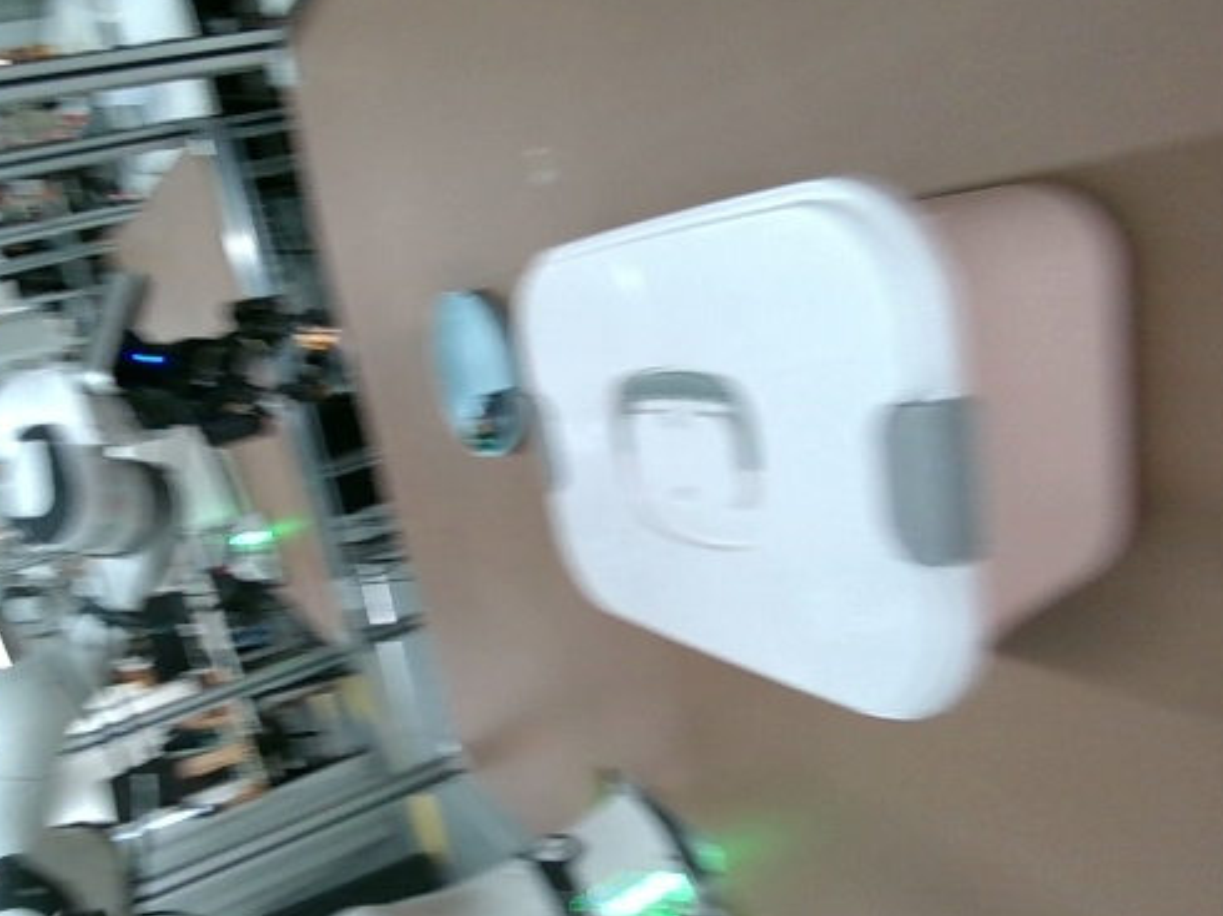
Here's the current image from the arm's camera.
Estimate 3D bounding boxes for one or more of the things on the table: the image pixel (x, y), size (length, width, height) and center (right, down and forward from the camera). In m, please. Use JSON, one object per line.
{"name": "white plastic storage box", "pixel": [834, 440], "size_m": [0.303, 0.226, 0.166], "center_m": [0.103, -0.020, 0.540]}

